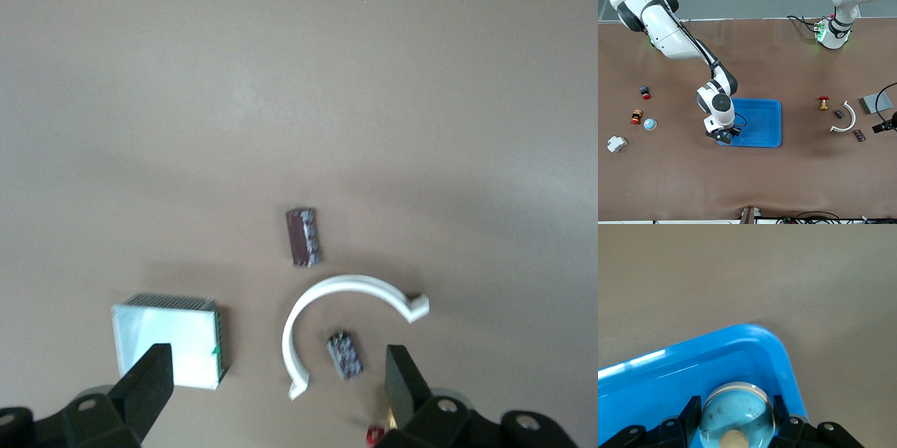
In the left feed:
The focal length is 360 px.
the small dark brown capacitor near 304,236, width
1.2 inches

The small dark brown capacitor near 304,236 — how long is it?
2.5 inches

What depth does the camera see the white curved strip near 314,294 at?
16.0 inches

